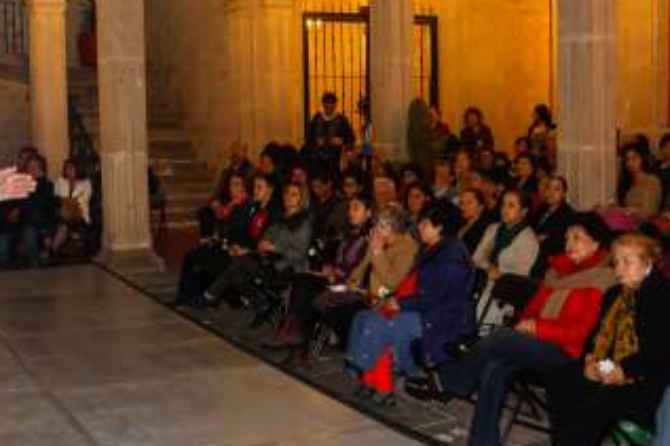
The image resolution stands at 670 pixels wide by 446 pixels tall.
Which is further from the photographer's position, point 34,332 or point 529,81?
point 529,81

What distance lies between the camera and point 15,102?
16.0 meters

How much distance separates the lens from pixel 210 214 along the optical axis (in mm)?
9320

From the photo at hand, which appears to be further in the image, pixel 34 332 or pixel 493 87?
pixel 493 87

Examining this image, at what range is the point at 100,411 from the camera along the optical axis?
14.6ft

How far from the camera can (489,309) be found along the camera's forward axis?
232 inches

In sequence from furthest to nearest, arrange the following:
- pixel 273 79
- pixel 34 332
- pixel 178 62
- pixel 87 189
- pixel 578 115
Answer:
1. pixel 178 62
2. pixel 273 79
3. pixel 87 189
4. pixel 578 115
5. pixel 34 332

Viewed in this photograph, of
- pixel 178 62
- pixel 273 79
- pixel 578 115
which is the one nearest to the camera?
pixel 578 115

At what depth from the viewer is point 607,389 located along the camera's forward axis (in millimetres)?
4018

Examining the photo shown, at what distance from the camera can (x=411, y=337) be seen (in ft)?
17.2

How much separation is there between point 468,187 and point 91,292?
2.85 m

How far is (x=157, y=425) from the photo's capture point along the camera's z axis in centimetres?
425

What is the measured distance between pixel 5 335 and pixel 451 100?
10.1 metres

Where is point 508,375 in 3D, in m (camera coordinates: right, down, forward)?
(0.73, 0.64, 4.41)

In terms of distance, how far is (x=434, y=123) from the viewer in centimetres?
1094

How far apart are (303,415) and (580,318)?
1270mm

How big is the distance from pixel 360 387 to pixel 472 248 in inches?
62.2

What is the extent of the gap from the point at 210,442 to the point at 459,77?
1168 centimetres

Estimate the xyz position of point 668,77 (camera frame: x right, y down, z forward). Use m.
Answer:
(3.81, -1.67, 12.04)

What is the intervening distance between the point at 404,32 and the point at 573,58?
286cm

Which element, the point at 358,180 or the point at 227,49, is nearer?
the point at 358,180

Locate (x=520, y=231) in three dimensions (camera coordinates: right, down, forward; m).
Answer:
(1.07, 0.05, 6.04)

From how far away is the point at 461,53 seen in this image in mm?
15069
